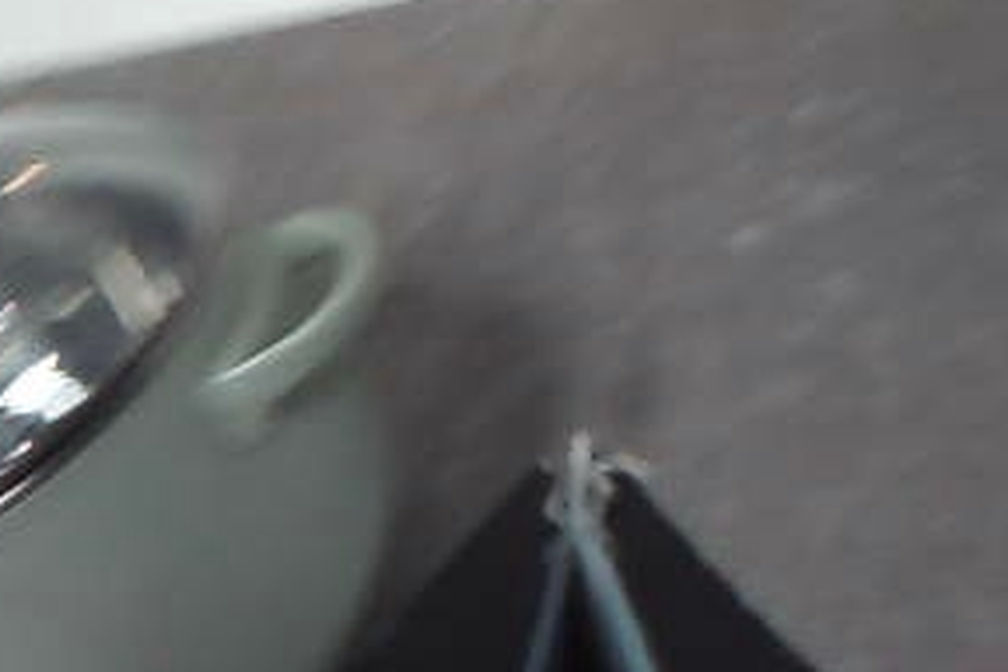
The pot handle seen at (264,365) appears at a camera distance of 40cm.
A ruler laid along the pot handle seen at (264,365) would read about 7cm.
